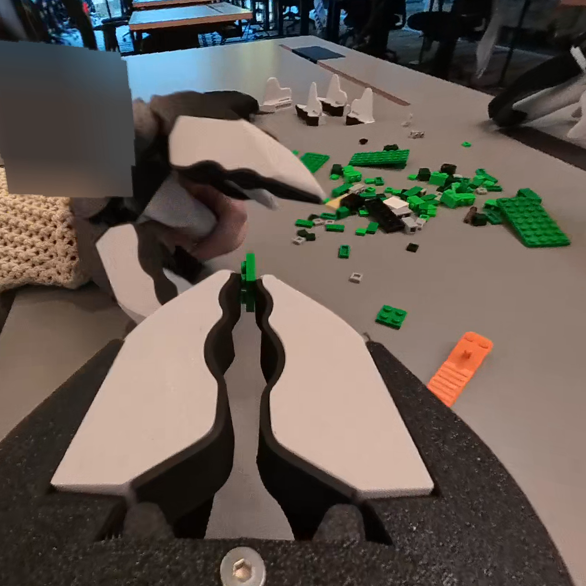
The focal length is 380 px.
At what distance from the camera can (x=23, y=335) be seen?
25.2 centimetres

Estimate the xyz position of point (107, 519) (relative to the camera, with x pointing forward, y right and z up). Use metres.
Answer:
(0.054, -0.029, -0.035)

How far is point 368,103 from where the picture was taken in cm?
64.5

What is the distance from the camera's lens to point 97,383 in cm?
7.7

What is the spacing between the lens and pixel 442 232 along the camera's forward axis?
35.9 centimetres

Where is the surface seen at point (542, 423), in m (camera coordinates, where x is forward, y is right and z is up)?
(0.213, 0.125, -0.068)

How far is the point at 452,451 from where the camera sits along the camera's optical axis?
0.07m

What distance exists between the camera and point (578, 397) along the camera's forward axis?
8.92 inches

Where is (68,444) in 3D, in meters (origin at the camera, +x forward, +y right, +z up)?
(0.064, -0.041, -0.027)

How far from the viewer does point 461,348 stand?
23.9cm

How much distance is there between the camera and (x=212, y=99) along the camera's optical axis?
0.19 meters

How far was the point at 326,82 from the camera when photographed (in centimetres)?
93.7
